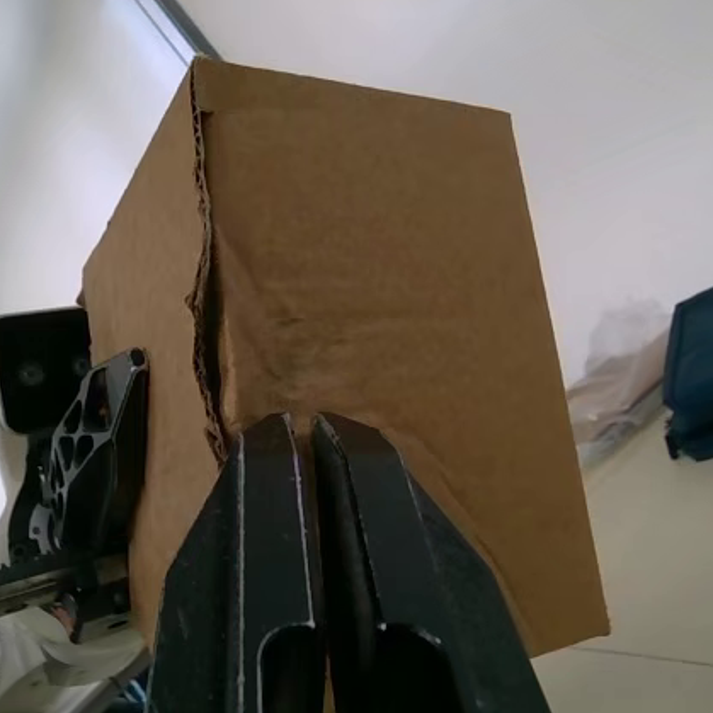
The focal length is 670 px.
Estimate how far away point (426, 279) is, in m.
0.124
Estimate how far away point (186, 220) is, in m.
0.114
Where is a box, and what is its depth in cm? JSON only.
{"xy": [319, 247], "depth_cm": 11.6}
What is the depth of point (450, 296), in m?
0.126
